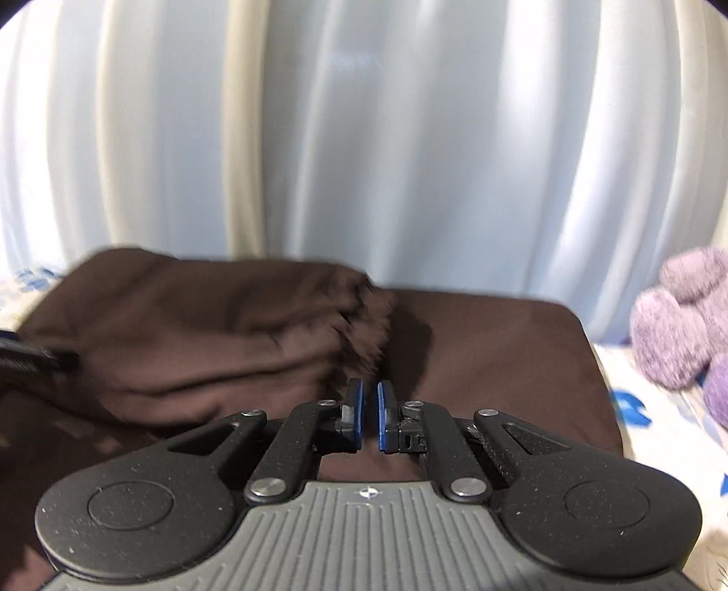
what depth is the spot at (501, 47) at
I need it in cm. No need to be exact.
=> That's 29 centimetres.
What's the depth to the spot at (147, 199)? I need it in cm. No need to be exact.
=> 42 centimetres, roughly.
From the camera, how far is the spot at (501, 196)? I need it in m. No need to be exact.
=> Roughly 0.39 metres.
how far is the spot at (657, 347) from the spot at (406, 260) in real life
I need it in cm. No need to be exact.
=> approx 33 centimetres
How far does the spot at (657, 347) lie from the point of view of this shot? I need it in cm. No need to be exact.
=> About 25 centimetres.
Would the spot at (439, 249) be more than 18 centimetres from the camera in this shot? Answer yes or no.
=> Yes
